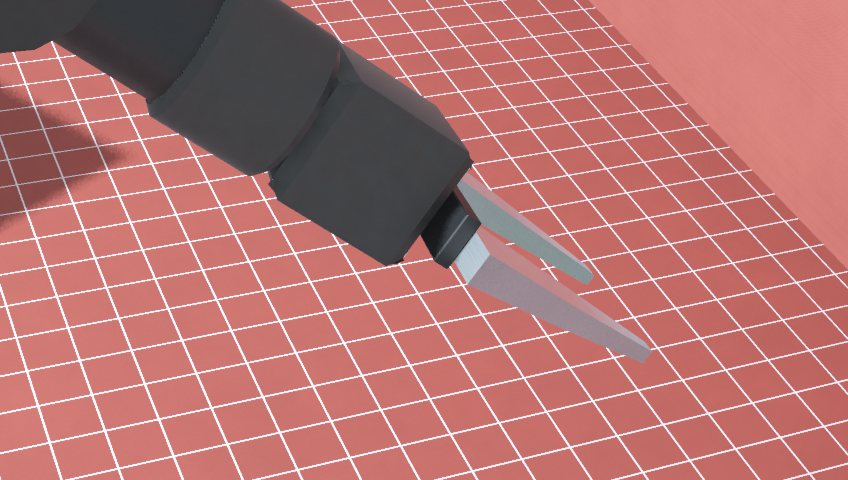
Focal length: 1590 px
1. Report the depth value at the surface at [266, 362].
0.826 m
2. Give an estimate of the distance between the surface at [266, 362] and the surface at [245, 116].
0.352 m
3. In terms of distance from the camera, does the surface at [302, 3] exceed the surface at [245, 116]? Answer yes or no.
Yes
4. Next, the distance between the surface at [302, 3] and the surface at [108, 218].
0.285 m
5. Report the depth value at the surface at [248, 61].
0.484 m
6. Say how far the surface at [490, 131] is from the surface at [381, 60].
0.106 m
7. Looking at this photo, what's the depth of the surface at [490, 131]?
1.019 m
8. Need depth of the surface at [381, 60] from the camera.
1.078 m
